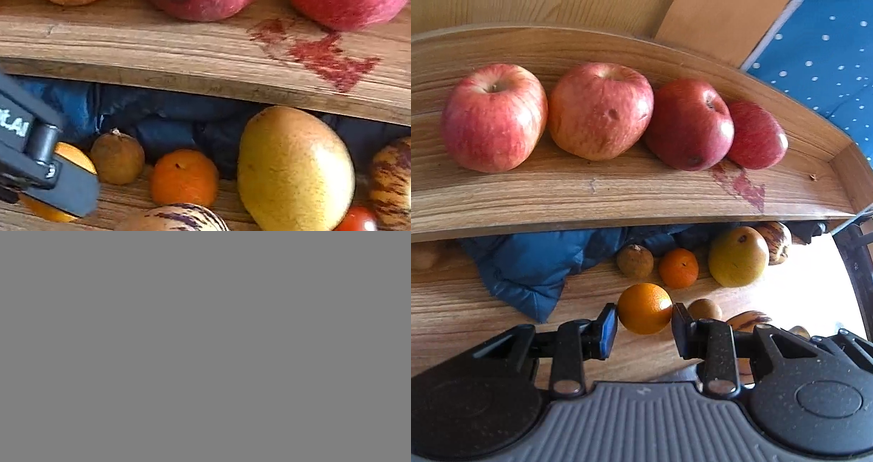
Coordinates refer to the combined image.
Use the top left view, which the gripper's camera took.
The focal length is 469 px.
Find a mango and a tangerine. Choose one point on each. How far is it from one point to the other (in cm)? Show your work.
Mango: at (296, 174), depth ≈ 19.0 cm
Tangerine: at (185, 178), depth ≈ 22.6 cm
Difference across the image ≈ 4.5 cm
Depth difference = 22.6 - 19.0 = 3.6 cm
Distance = sqrt(difference across the image^2 + depth difference^2) = sqrt(4.5^2 + 3.6^2) = 5.8 cm
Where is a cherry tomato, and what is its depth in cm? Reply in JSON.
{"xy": [353, 228], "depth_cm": 21.5}
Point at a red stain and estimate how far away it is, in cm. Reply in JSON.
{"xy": [321, 52], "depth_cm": 22.3}
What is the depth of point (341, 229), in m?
0.22
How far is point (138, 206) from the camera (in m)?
0.24
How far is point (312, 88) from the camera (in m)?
0.21
